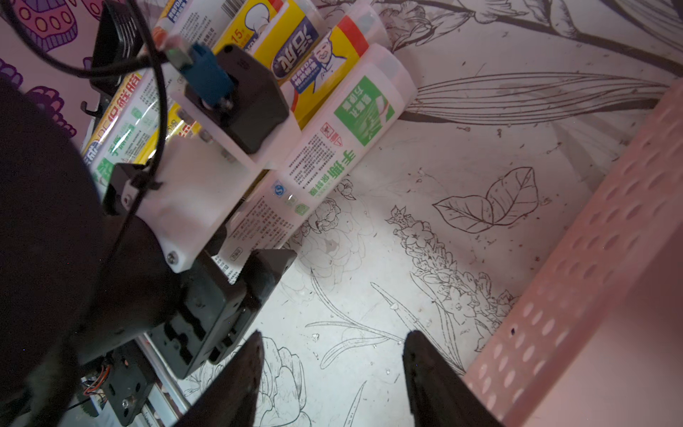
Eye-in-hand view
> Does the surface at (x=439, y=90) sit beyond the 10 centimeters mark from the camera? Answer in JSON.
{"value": true}
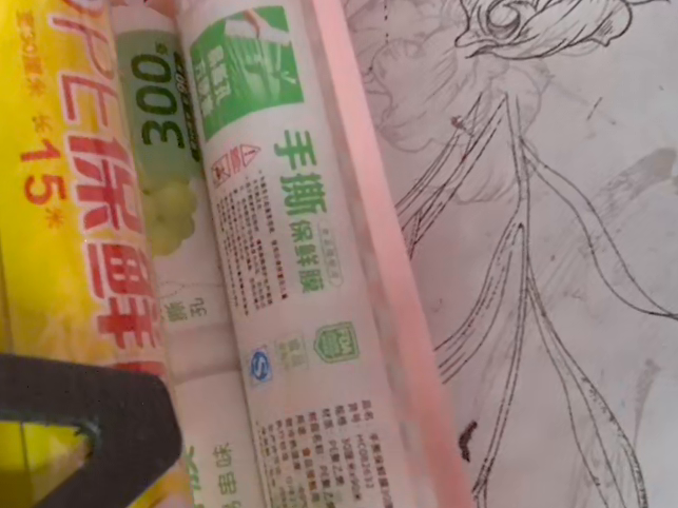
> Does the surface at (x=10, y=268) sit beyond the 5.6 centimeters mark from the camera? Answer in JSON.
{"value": true}
